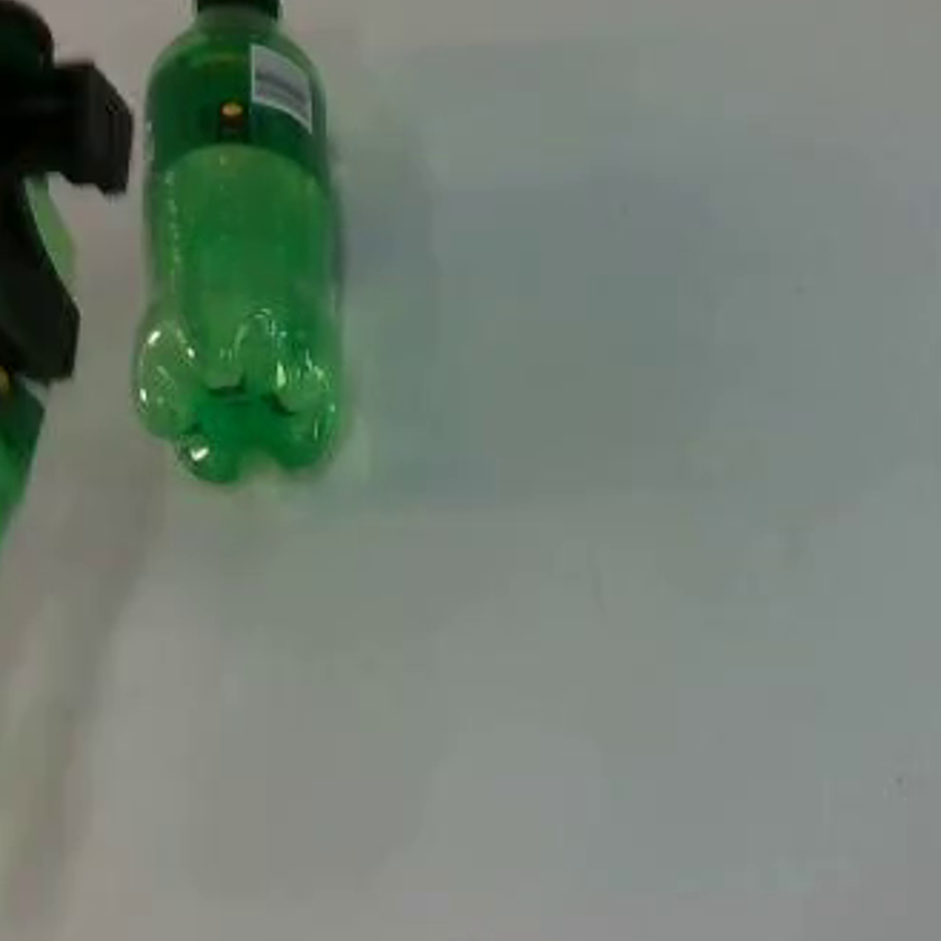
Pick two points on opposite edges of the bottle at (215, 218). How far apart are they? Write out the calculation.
Actual size ~ 6.0 cm
Endpoints: (147, 218), (336, 218)
Size in pixels = 336 - 147 = 189 px
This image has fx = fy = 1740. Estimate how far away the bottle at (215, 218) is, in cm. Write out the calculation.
Distance from the camera = focal length * actual size / size in pixels = 1740 * 6.0 / 189 = 55.2 cm
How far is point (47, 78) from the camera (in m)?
0.352
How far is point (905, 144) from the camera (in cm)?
64.6
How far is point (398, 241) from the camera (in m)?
0.621
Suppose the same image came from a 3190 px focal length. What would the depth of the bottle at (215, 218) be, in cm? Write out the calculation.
Distance from the camera = focal length * actual size / size in pixels = 3190 * 6.0 / 189 = 101.3 cm
